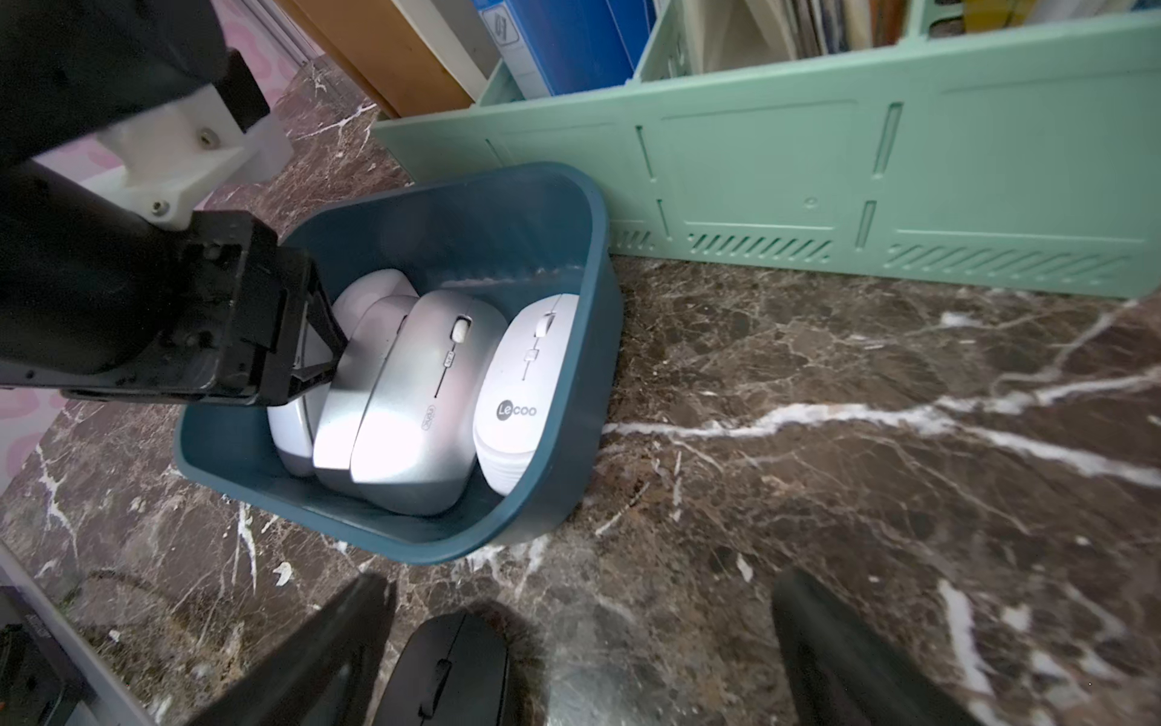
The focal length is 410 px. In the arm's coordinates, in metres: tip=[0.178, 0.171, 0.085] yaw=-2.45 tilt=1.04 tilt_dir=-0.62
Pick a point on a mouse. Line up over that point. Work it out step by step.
Mouse: at (453, 679)
Where the gripper would land: (659, 605)
Error right in the picture ~ -0.077 m
Error up in the picture ~ -0.023 m
Picture right, in the arm's axes = (cos(yaw), sin(yaw)) = (cos(-2.45), sin(-2.45)) = (-0.770, -0.638)
Picture up, in the arm's axes = (-sin(yaw), cos(yaw)) = (0.638, -0.770)
Move = error right * picture right + error up * picture up = -0.077 * (-0.770, -0.638) + (-0.023) * (0.638, -0.770) = (0.045, 0.067) m
Target = tip + move = (0.178, 0.171) + (0.045, 0.067) = (0.223, 0.238) m
Length of the move = sqrt(0.045**2 + 0.067**2) = 0.081 m
Lined up before the move (within 0.02 m)? 0.081 >= 0.02, so no
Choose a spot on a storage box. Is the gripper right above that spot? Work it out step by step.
Storage box: at (502, 235)
Where the gripper would land: (659, 605)
Error right in the picture ~ -0.064 m
Error up in the picture ~ 0.171 m
Picture right, in the arm's axes = (cos(yaw), sin(yaw)) = (cos(-2.45), sin(-2.45)) = (-0.770, -0.638)
Picture up, in the arm's axes = (-sin(yaw), cos(yaw)) = (0.638, -0.770)
Move = error right * picture right + error up * picture up = -0.064 * (-0.770, -0.638) + 0.171 * (0.638, -0.770) = (0.158, -0.091) m
Target = tip + move = (0.178, 0.171) + (0.158, -0.091) = (0.336, 0.080) m
Length of the move = sqrt(0.158**2 + (-0.091)**2) = 0.182 m
Lined up (within 0.02 m)? 0.182 >= 0.02, so no
